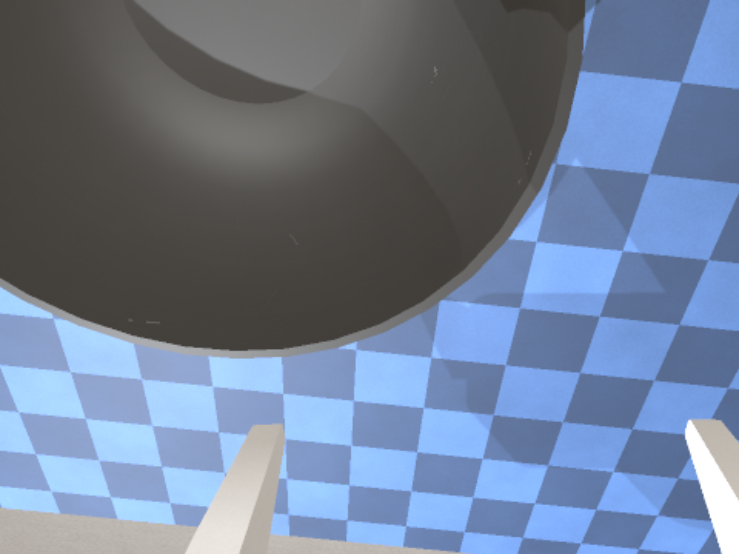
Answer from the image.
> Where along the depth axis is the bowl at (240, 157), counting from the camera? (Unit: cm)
The camera is separated from the bowl at (240, 157) by 20.8 centimetres.
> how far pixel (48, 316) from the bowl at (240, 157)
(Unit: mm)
In the real scene, pixel (48, 316) and the bowl at (240, 157) are separated by 120 millimetres, point to point.
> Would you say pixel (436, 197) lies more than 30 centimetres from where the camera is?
No.
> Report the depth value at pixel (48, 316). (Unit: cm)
Pixel (48, 316) lies at roughly 27.2 centimetres from the camera.
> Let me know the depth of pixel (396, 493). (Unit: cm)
From where the picture was taken, pixel (396, 493) is about 32.2 centimetres away.
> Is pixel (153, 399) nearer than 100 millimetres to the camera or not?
No.
